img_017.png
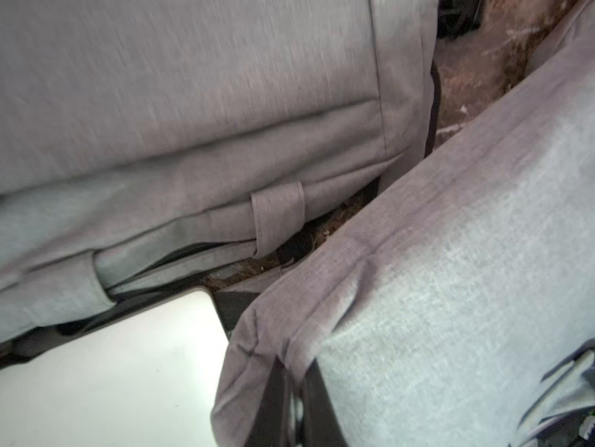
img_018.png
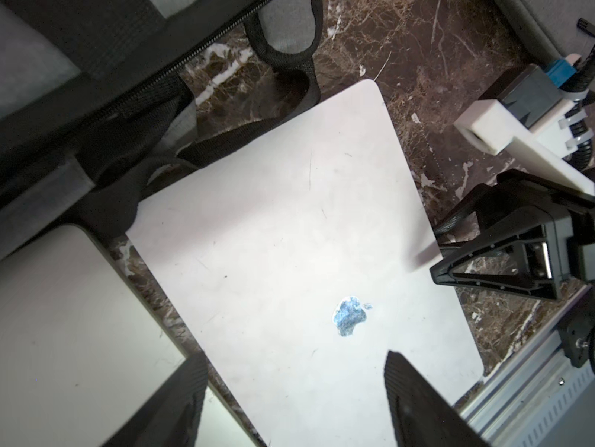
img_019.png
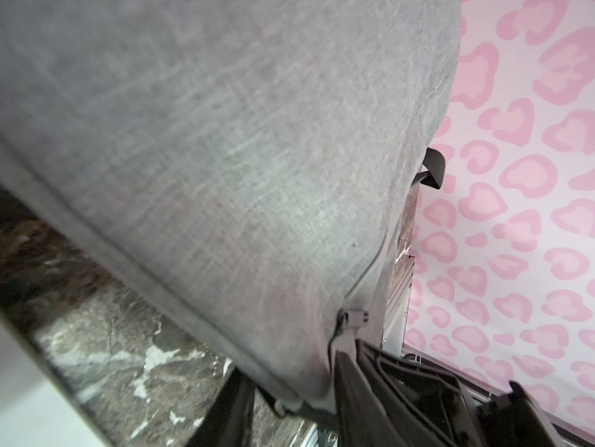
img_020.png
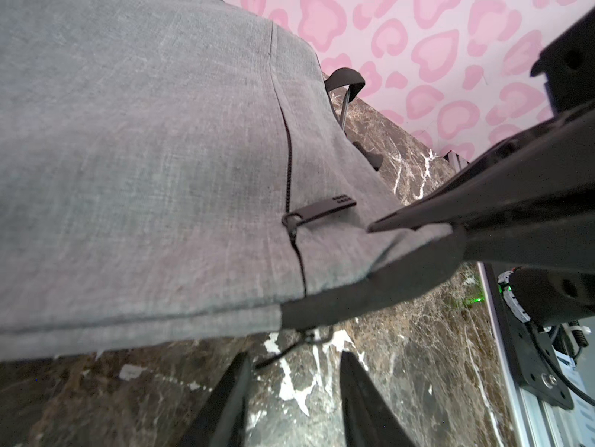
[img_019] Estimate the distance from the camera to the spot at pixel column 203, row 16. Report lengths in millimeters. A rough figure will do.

roughly 61 millimeters

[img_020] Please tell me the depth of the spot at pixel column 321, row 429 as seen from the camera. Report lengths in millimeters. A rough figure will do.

roughly 149 millimeters

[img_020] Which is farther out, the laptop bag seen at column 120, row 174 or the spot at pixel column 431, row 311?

the spot at pixel column 431, row 311

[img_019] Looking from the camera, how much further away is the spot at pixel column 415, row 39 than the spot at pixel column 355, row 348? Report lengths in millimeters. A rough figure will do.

roughly 30 millimeters

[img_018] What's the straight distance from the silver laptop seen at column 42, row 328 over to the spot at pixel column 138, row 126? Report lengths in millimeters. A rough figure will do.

roughly 120 millimeters

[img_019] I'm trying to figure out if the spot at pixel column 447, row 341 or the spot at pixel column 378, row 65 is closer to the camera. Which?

the spot at pixel column 378, row 65

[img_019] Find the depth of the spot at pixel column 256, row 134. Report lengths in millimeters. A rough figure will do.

roughly 73 millimeters

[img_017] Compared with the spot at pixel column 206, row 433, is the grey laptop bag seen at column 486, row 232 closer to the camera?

yep

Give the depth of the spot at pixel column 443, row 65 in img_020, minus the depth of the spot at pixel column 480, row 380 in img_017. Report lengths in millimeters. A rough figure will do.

328 millimeters

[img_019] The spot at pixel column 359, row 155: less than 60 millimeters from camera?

nope

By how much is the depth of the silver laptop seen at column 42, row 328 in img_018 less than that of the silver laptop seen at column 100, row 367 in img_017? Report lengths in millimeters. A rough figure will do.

37 millimeters

